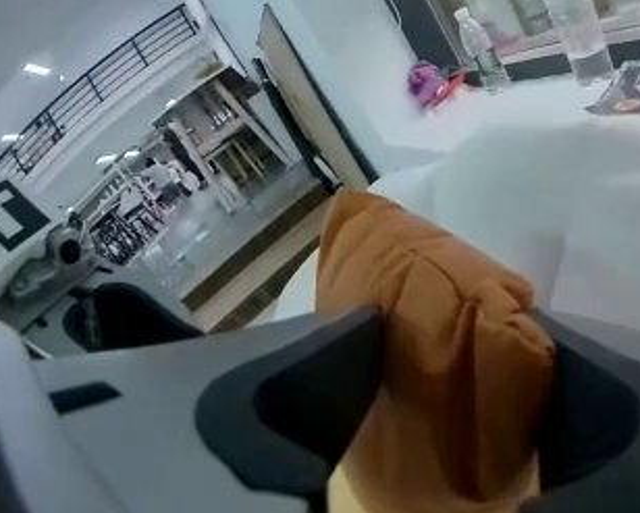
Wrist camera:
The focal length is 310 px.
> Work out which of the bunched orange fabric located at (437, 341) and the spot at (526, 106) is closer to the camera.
The closer one is the bunched orange fabric located at (437, 341).
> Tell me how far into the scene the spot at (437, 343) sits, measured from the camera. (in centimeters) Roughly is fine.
That's 10 cm.
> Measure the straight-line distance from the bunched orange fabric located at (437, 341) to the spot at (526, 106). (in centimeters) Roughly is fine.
They're about 59 cm apart.
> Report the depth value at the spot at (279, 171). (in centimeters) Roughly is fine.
Looks like 240 cm.
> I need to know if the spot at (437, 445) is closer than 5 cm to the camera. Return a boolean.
False
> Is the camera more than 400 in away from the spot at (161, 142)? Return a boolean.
False
